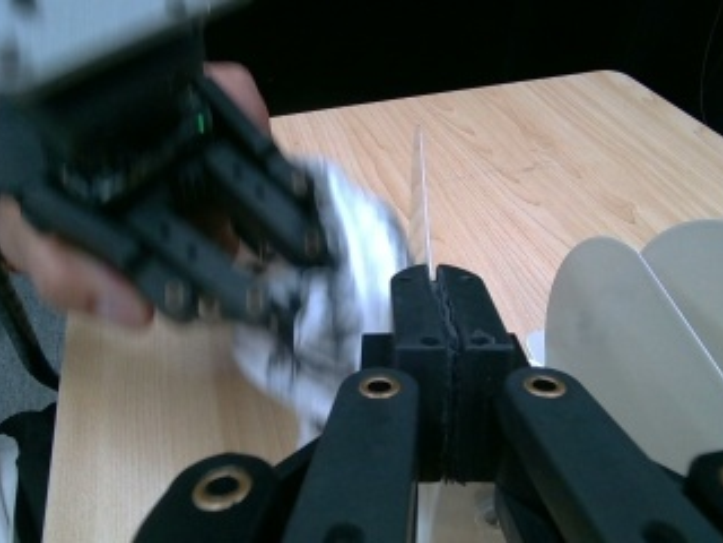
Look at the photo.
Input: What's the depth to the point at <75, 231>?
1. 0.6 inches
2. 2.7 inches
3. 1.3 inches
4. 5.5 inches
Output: 4. 5.5 inches
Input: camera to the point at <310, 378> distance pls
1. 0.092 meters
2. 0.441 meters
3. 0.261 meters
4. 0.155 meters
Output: 4. 0.155 meters
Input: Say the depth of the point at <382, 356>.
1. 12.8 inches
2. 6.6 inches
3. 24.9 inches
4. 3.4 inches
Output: 4. 3.4 inches
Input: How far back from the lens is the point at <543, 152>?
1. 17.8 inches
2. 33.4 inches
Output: 1. 17.8 inches
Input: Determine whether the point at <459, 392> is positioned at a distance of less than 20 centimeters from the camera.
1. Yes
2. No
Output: 1. Yes
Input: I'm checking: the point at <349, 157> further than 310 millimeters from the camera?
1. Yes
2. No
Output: 1. Yes
